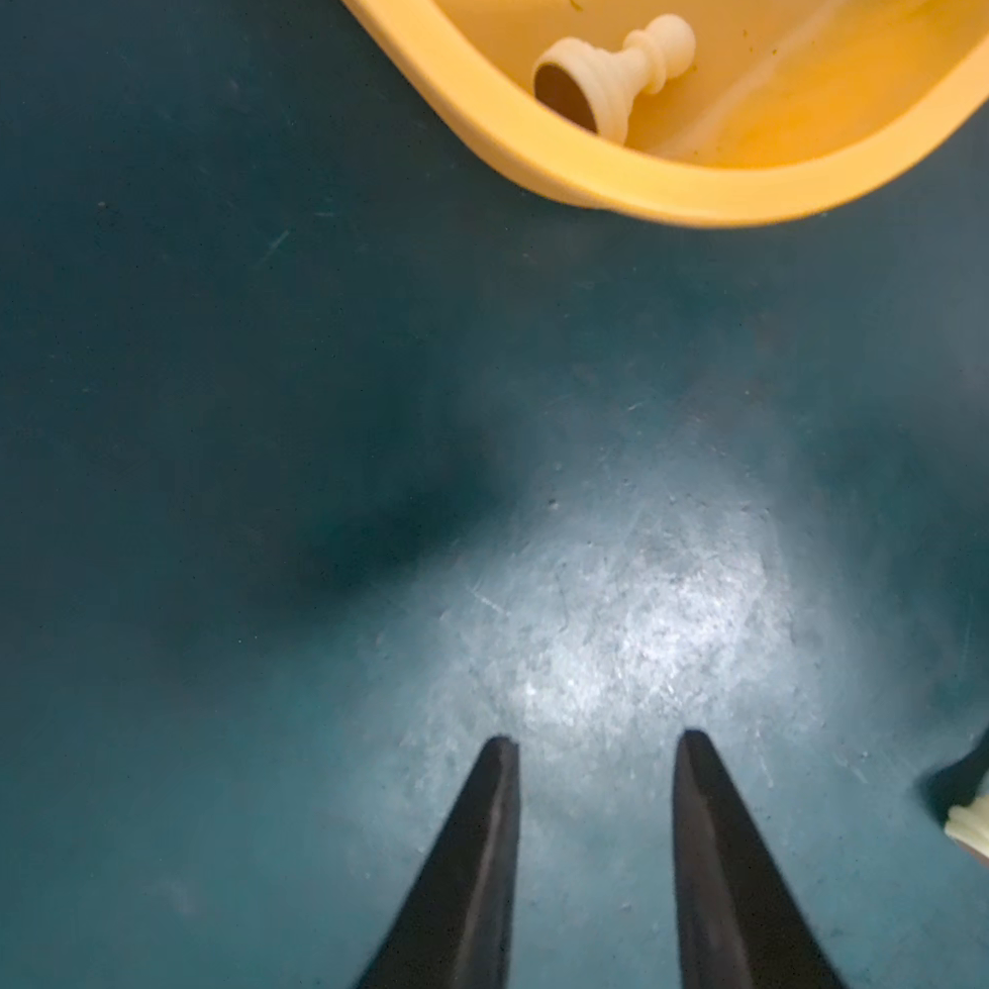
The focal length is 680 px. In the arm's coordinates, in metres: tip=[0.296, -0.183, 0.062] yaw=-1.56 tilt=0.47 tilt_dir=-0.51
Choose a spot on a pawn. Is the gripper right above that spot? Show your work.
Pawn: pixel (593, 80)
Spot straight below the gripper: (536, 640)
Error right in the image: about 0.008 m
Error up in the image: about 0.102 m
Image right, in the arm's axes = (cos(yaw), sin(yaw)) = (cos(-1.56), sin(-1.56)) = (0.011, -1.000)
Image up, in the arm's axes = (-sin(yaw), cos(yaw)) = (1.000, 0.011)
Move = error right * image right + error up * image up = 0.008 * (0.011, -1.000) + 0.102 * (1.000, 0.011) = (0.102, -0.007) m
Goal = tip + move = (0.296, -0.183) + (0.102, -0.007) = (0.398, -0.190) m
Length of the move = sqrt(0.102^2 + (-0.007)^2) = 0.102 m
Lined up (within 0.02 m)? 0.102 >= 0.02, so no
